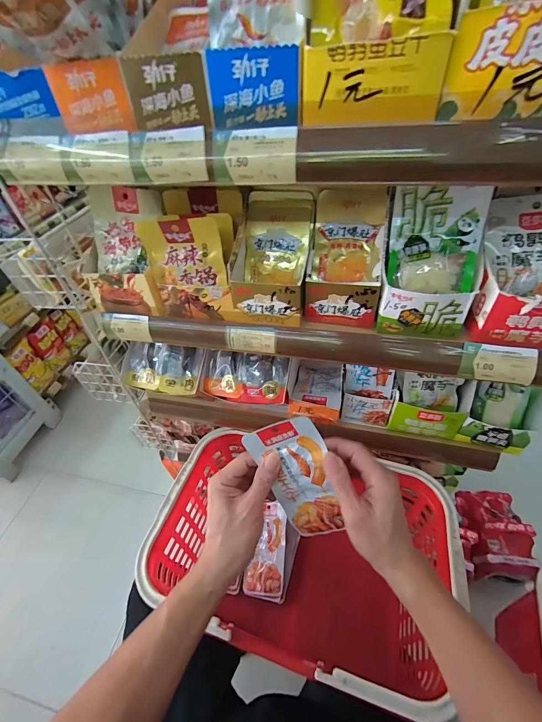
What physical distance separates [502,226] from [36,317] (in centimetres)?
171.2

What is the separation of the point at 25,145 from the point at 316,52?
268mm

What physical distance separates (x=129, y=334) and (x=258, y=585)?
0.509 metres

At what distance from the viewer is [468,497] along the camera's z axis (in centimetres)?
106.0

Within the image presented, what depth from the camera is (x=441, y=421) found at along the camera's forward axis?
1.506ft

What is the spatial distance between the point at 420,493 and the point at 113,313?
1.858ft

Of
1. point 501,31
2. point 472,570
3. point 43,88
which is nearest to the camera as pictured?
point 501,31

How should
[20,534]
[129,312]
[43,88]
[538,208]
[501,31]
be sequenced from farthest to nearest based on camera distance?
[20,534]
[129,312]
[538,208]
[43,88]
[501,31]

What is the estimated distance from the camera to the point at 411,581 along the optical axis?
29.8cm

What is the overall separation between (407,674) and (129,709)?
0.458 metres

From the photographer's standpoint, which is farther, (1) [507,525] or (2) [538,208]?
(1) [507,525]

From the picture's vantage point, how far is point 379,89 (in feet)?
0.724

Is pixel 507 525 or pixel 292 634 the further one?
pixel 507 525

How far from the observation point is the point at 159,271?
0.384 meters

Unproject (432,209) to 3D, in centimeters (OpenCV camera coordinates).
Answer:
(16.4, -15.4, 32.4)

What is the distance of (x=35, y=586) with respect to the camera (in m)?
1.230

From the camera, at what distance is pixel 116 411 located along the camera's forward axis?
1.551 m

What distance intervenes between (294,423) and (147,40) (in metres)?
0.365

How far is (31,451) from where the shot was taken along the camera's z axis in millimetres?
1457

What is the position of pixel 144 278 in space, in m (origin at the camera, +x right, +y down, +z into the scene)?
(-0.157, -0.102, 0.395)

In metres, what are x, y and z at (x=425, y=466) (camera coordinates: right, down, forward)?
(0.293, 0.202, 0.607)

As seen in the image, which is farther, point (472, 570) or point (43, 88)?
point (472, 570)

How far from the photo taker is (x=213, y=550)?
1.041 feet
